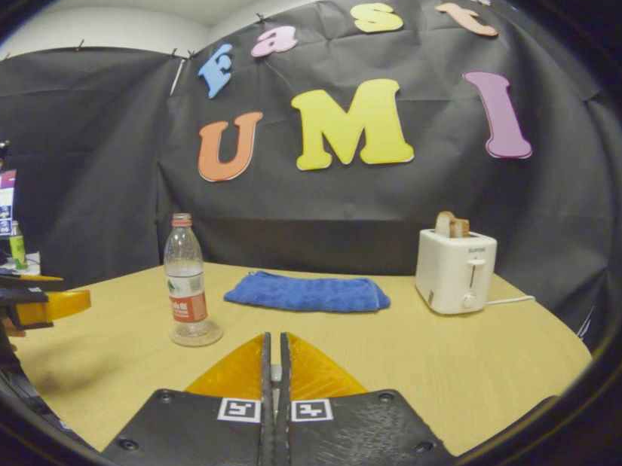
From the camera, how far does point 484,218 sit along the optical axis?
52.9 centimetres

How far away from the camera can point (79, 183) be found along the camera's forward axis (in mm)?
667

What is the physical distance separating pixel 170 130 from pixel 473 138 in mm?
1292

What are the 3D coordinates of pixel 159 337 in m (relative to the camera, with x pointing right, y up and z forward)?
(-0.245, -0.203, 0.306)

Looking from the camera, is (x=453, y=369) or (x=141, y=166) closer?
(x=453, y=369)

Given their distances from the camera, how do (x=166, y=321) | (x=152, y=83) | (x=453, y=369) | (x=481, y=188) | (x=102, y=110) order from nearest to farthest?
1. (x=453, y=369)
2. (x=166, y=321)
3. (x=481, y=188)
4. (x=102, y=110)
5. (x=152, y=83)

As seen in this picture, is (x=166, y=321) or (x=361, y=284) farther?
(x=361, y=284)

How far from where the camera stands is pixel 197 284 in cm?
32.3

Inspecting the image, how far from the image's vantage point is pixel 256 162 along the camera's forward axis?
31.60 inches

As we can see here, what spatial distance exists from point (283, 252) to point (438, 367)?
60.8 centimetres

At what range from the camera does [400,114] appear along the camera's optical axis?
1.916 ft

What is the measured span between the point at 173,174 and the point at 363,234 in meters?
0.88

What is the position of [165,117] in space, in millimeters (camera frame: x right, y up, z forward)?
(-782, 733, 1005)

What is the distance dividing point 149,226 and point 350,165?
959 millimetres

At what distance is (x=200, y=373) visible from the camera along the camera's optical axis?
0.24 metres

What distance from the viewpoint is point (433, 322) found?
38.1 centimetres

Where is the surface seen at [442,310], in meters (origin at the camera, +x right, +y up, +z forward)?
(0.259, -0.168, 0.395)

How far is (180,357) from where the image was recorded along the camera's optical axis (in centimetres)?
26.6

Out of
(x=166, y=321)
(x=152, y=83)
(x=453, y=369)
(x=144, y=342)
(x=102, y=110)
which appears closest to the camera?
(x=453, y=369)

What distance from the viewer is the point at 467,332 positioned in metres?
0.32

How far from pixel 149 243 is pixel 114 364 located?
0.93 m

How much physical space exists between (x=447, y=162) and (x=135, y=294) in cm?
90.1

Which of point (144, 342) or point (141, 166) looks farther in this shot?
point (141, 166)
